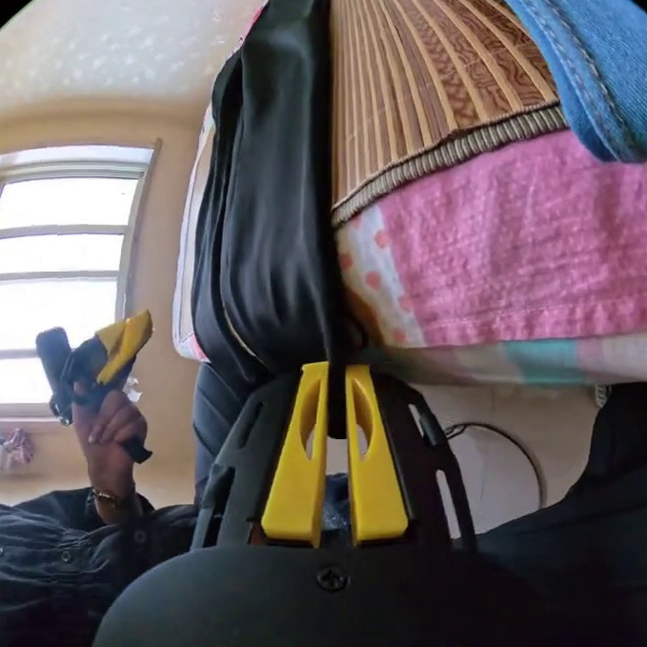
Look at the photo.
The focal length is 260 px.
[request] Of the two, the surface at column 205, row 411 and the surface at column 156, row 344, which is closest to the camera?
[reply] The surface at column 205, row 411.
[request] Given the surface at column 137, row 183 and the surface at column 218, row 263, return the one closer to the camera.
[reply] The surface at column 218, row 263.
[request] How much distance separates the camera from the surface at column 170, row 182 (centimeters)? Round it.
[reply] 168 centimeters.
